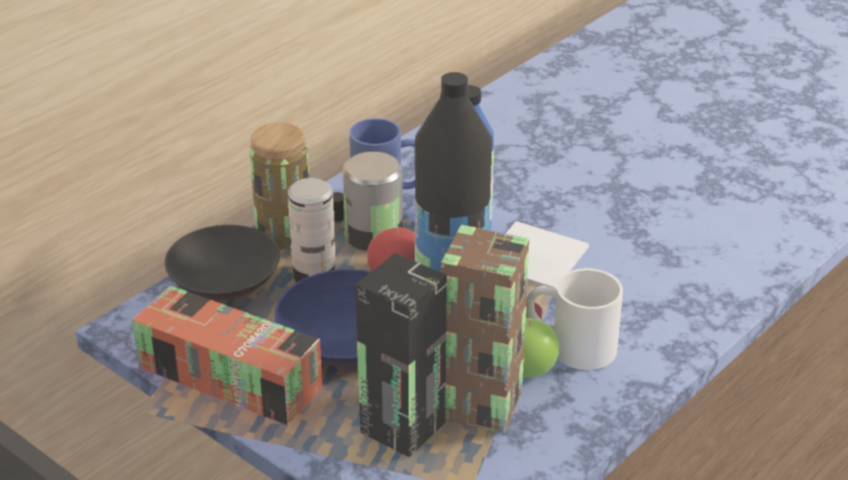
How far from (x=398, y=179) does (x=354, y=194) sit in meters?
0.06

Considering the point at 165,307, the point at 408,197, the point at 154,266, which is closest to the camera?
the point at 165,307

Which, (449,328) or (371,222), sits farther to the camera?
(371,222)

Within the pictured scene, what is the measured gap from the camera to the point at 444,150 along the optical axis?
166.1 cm

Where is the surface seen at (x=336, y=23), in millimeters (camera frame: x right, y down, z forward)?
(-139, -343, 2383)

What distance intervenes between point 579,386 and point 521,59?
1239mm

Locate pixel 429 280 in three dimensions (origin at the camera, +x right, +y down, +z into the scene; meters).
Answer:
(0.006, 0.041, 1.529)

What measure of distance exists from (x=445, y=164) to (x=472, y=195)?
0.178ft

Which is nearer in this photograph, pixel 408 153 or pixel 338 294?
pixel 338 294

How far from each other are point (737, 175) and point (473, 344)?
63.8cm

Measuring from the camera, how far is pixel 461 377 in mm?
1616

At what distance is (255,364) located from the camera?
1628mm

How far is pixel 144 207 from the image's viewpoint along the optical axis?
7.261ft

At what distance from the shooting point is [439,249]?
173.6 centimetres

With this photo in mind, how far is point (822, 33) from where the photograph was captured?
7.837 ft

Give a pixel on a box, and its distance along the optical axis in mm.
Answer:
(401,353), 1534 mm

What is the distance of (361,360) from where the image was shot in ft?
5.18

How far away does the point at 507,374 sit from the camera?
5.226ft
